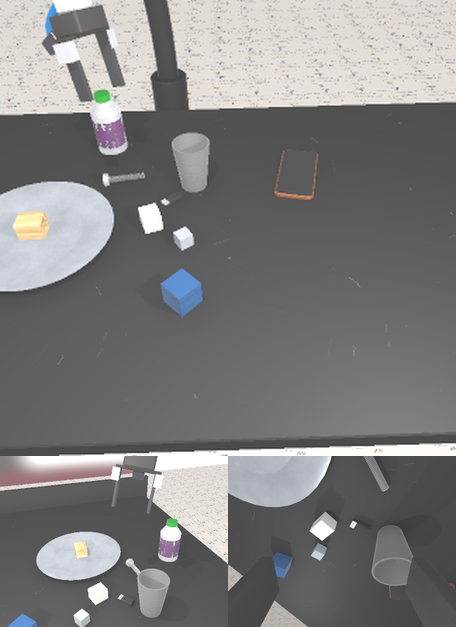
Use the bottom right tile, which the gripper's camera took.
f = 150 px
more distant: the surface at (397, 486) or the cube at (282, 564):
the cube at (282, 564)
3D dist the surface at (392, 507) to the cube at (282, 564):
27.6cm
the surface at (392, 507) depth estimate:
26.1cm
